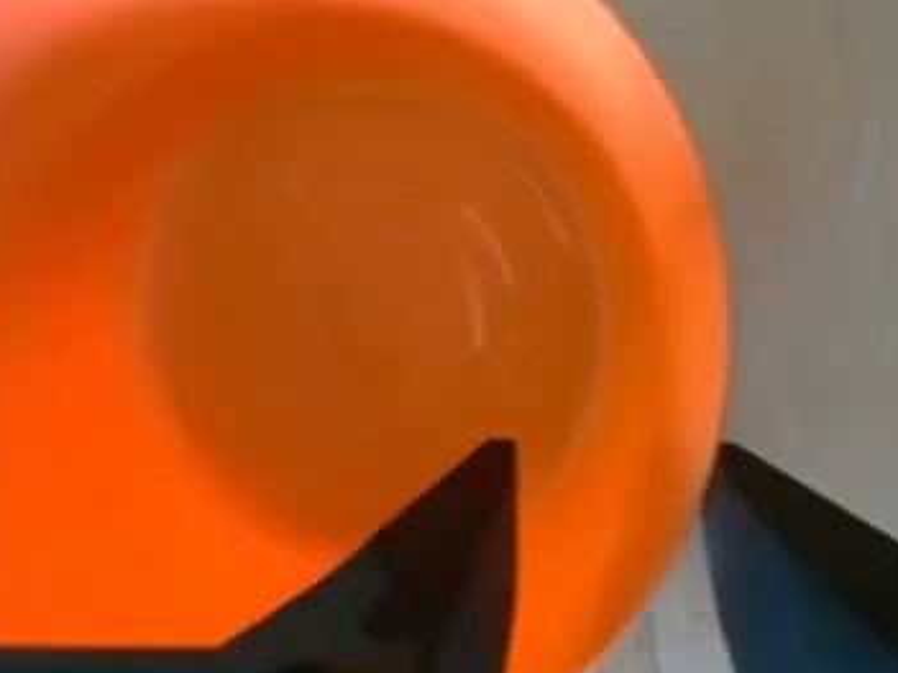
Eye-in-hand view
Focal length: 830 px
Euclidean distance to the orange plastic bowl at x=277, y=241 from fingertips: 7.8 centimeters.
